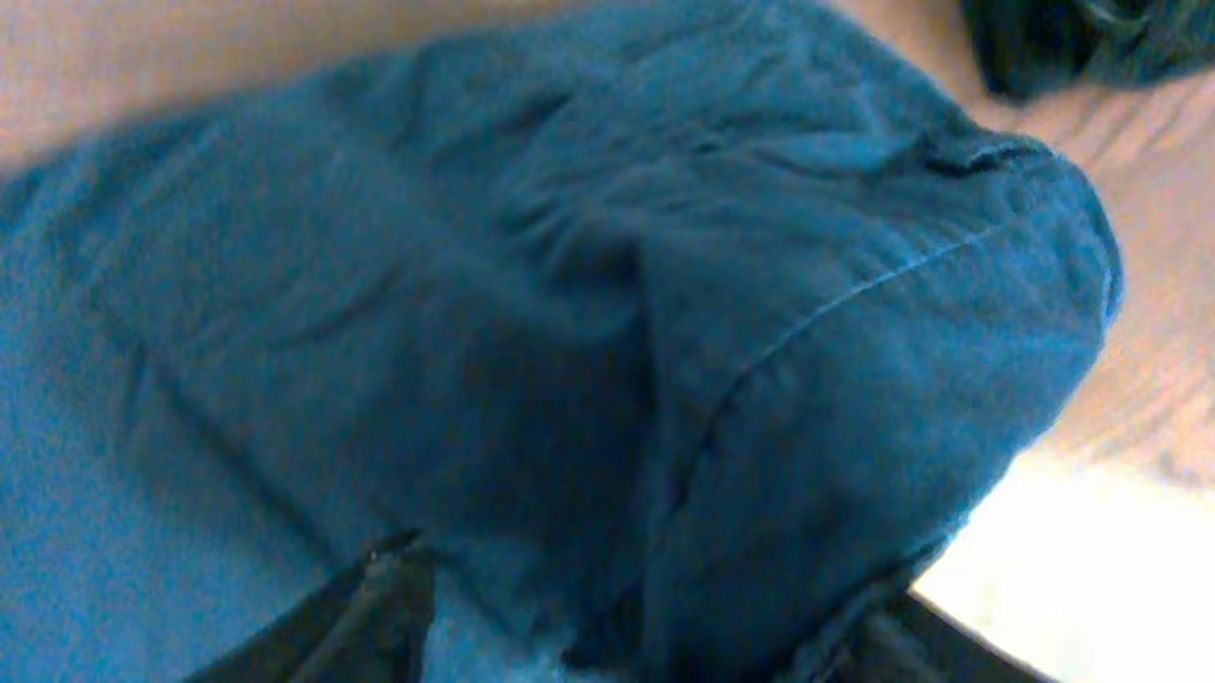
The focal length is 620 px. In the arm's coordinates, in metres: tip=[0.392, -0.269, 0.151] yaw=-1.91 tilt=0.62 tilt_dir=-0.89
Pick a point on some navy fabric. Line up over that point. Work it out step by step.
Navy fabric: at (597, 293)
Spot straight below the gripper: (487, 463)
Offset right in the picture ≈ 0.035 m
Offset up in the picture ≈ 0.058 m
Picture right, in the arm's axes = (cos(yaw), sin(yaw)) = (cos(-1.91), sin(-1.91)) = (-0.333, -0.943)
Picture up, in the arm's axes = (-sin(yaw), cos(yaw)) = (0.943, -0.333)
Move = offset right × picture right + offset up × picture up = 0.035 × (-0.333, -0.943) + 0.058 × (0.943, -0.333) = (0.043, -0.052) m
Target = tip + move = (0.392, -0.269) + (0.043, -0.052) = (0.435, -0.321) m
Distance to move = √(0.043² + (-0.052)²) = 0.067 m
Lined up before moving (within 0.02 m)? 0.067 ≥ 0.02, so no
